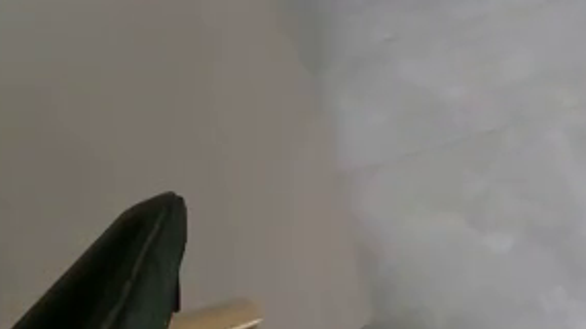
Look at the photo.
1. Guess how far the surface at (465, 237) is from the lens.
Maybe 72.2 centimeters.
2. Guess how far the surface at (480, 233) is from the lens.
Maybe 71.8 centimeters.
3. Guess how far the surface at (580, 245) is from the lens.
Maybe 68.8 centimeters.
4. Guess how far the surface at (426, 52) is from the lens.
Maybe 75.5 centimeters.
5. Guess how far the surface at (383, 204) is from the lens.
Maybe 75.0 centimeters.
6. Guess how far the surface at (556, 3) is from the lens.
Maybe 72.5 centimeters.
